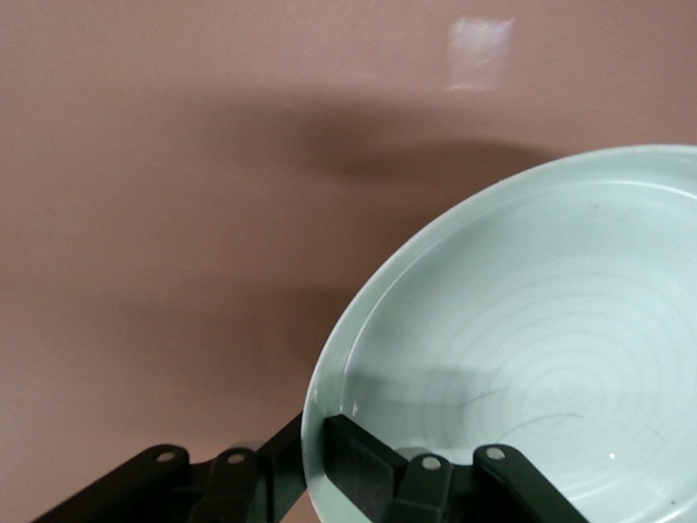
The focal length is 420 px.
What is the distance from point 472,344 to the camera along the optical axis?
14.4 cm

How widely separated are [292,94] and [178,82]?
58mm

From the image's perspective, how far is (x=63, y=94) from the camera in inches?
8.50

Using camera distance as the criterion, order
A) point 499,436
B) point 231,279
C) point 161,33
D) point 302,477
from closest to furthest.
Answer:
point 302,477 → point 499,436 → point 161,33 → point 231,279

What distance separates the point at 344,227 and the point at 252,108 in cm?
7.9

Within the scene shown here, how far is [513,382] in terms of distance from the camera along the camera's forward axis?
0.149m

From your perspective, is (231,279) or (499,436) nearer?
(499,436)

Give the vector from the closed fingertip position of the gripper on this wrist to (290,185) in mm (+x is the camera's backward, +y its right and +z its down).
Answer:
(-66, -23, -106)

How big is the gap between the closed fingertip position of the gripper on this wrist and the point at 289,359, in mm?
121

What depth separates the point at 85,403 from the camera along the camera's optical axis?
309 mm

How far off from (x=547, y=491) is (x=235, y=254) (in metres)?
0.201

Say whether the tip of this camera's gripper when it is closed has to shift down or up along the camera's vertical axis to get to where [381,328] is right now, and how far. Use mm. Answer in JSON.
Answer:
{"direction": "up", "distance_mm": 42}

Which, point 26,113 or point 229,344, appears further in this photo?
point 229,344

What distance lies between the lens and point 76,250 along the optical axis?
255mm

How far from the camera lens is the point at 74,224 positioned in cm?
24.8

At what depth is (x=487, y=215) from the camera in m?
0.127

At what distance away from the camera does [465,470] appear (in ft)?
0.360

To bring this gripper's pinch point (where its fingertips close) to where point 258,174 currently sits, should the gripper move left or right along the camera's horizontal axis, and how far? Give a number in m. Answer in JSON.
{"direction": "left", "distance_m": 0.040}

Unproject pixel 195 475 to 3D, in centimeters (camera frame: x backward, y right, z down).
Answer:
(-10.8, -4.0, 5.4)

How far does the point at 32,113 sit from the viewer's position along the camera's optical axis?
221 millimetres

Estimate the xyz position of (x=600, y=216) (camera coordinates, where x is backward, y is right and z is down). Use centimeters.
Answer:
(-12.9, 7.7, -1.5)

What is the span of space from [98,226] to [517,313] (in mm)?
234

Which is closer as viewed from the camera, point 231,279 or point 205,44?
point 205,44

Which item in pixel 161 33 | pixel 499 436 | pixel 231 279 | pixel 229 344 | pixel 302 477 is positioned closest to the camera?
pixel 302 477

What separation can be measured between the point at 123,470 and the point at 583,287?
14.3cm

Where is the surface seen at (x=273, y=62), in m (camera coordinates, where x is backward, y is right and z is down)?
(-0.204, -0.038, -0.099)

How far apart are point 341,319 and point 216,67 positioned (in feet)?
0.495
